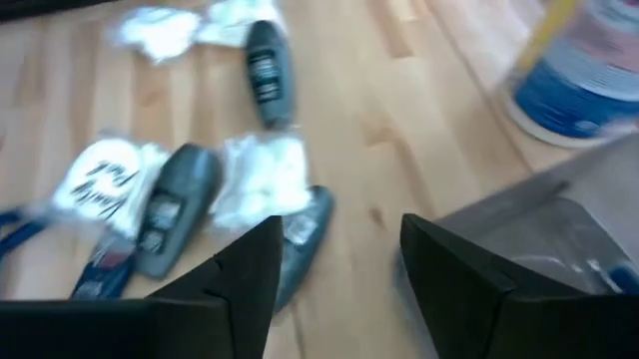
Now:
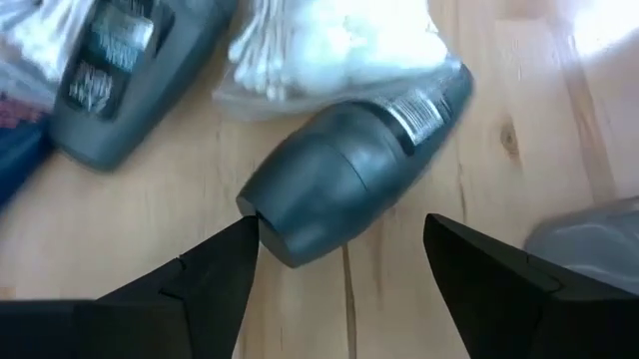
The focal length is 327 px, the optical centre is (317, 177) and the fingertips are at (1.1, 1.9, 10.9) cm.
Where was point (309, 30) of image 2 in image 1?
[246, 195]
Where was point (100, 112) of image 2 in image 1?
[155, 251]
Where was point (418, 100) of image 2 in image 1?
[302, 221]
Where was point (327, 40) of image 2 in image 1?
[255, 199]
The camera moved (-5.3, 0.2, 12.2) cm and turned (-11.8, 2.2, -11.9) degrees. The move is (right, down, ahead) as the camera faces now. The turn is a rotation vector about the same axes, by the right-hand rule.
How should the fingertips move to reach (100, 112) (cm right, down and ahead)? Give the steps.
In image 1: (155, 251)
Lens distortion: small
Without the rotation = (155, 251) rotated by (11.8, -2.2, 11.9) degrees = (137, 147)
Parallax in x = 137 − 100 = 37 px
Pixels from centre = 137 − 317 = -180 px
Depth = (focal length × move right − pixels from centre × move ahead) ÷ parallax = (327 × (-5.3) − (-180) × 12.2) ÷ 37 = (-1733.1 − (-2196)) ÷ 37 = 462.9 ÷ 37 = 12.5 cm
Right of the camera = (x − centre x) × depth ÷ focal length = (100 − 317) × 12.5 ÷ 327 = -8.3 cm
Down from the camera = (y − centre y) × depth ÷ focal length = (112 − 177) × 12.5 ÷ 327 = -2.5 cm
From the fingertips = (right, down, depth) − fingertips = (-8.3, -2.5, 12.5) − (1.1, 1.9, 10.9) = (-9.4, -4.4, 1.6) cm
Between the fingers? no
